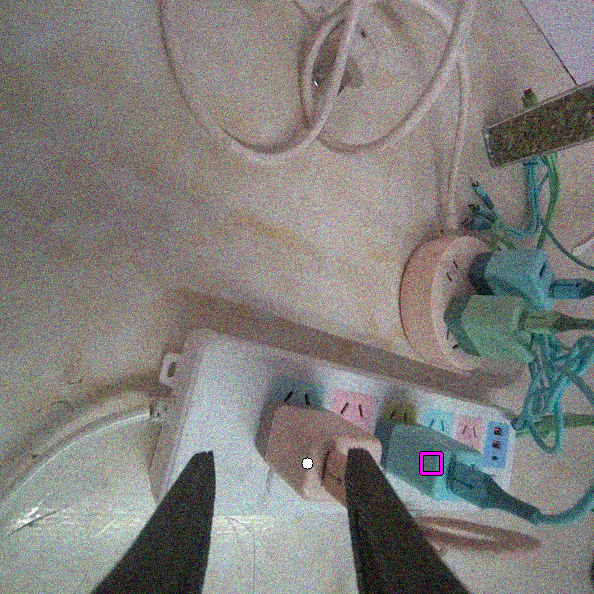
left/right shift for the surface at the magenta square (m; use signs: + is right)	0.08
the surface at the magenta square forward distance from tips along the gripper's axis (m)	0.05
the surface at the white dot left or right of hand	right
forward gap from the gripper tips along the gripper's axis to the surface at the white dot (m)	0.03
